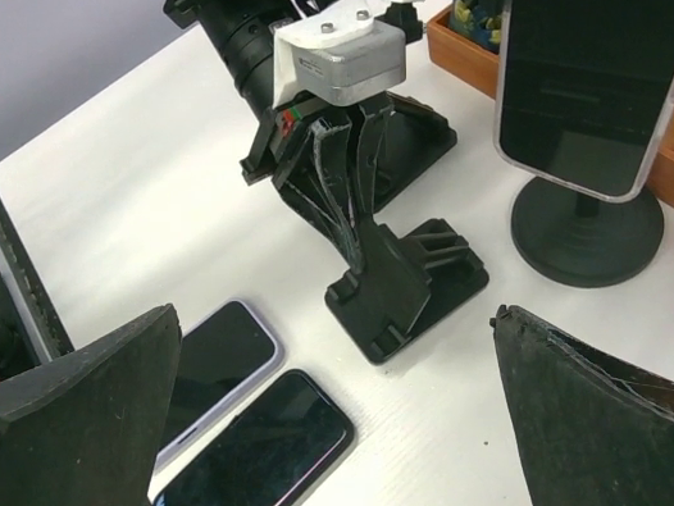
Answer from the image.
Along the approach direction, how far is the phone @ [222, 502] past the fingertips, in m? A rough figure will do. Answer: 0.03 m
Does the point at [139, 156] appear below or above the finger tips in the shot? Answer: Above
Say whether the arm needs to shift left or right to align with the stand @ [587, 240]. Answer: Right
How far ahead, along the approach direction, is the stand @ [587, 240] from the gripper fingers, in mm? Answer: 192 mm
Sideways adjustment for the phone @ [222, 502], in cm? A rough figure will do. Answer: Left 8 cm
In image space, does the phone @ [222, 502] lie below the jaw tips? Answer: Yes
